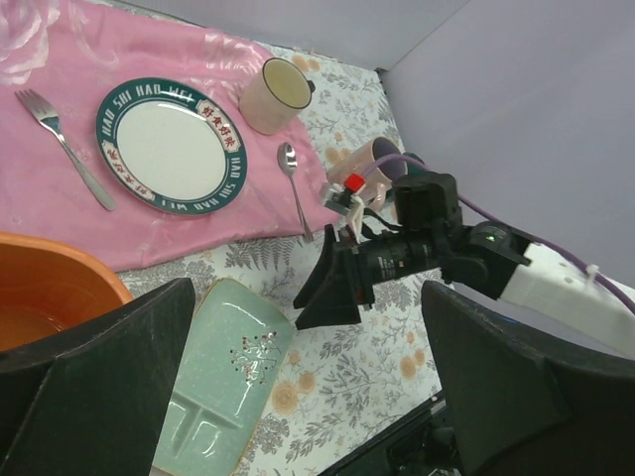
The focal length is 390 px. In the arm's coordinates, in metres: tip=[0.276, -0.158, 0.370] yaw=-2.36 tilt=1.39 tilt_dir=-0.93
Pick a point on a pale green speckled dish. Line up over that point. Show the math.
Pale green speckled dish: pixel (239, 337)
Spot straight below the gripper: (99, 377)
Gap right in the picture ≈ 0.154 m
Gap up in the picture ≈ 0.063 m
Picture right, in the arm's axes = (cos(yaw), sin(yaw)) = (cos(-2.36), sin(-2.36)) = (-0.710, -0.704)
Picture up, in the arm's axes = (-sin(yaw), cos(yaw)) = (0.704, -0.710)
Move = gap right × picture right + gap up × picture up = 0.154 × (-0.710, -0.704) + 0.063 × (0.704, -0.710) = (-0.065, -0.153) m
Target = tip + move = (0.276, -0.158) + (-0.065, -0.153) = (0.211, -0.311) m
Distance to move = √((-0.065)² + (-0.153)²) = 0.166 m
Already lined up (within 0.02 m)? 0.166 ≥ 0.02, so no
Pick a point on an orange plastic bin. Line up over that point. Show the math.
Orange plastic bin: pixel (56, 287)
Spot straight below the gripper: (99, 377)
Gap right in the picture ≈ -0.066 m
Gap up in the picture ≈ 0.054 m
Picture right, in the arm's axes = (cos(yaw), sin(yaw)) = (cos(-2.36), sin(-2.36)) = (-0.710, -0.704)
Picture up, in the arm's axes = (-sin(yaw), cos(yaw)) = (0.704, -0.710)
Move = gap right × picture right + gap up × picture up = -0.066 × (-0.710, -0.704) + 0.054 × (0.704, -0.710) = (0.085, 0.008) m
Target = tip + move = (0.276, -0.158) + (0.085, 0.008) = (0.361, -0.150) m
Distance to move = √(0.085² + 0.008²) = 0.085 m
Already lined up (within 0.02 m)? 0.085 ≥ 0.02, so no
